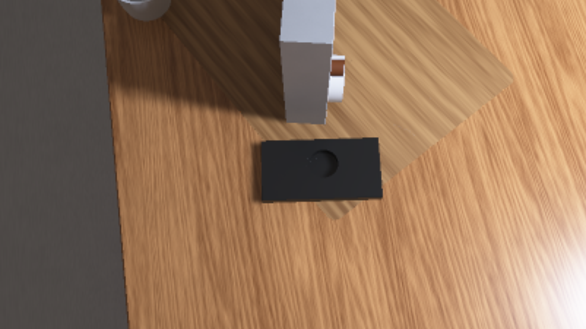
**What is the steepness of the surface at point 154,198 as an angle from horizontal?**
0 deg.

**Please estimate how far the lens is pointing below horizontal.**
70 deg.

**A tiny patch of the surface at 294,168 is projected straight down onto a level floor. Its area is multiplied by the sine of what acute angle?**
90 deg.

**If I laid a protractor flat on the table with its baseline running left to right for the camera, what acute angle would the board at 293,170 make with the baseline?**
1 deg.

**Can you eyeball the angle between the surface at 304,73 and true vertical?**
0 deg.

